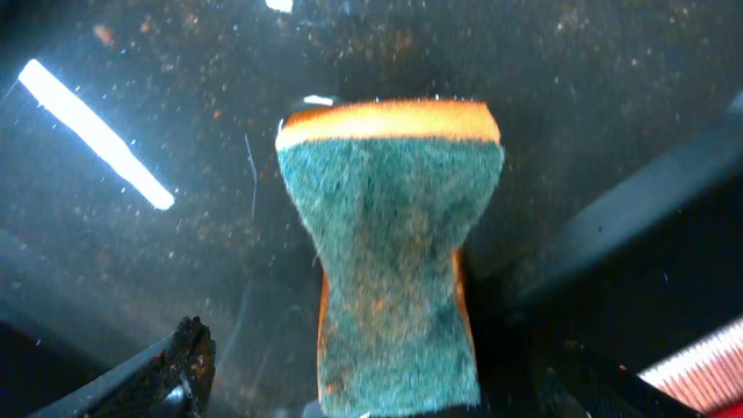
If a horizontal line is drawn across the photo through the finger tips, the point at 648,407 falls below it.
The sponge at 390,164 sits 5 centimetres from the gripper's fingertips.
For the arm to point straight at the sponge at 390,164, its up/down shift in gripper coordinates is 4 centimetres up.
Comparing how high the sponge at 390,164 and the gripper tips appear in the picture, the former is higher.
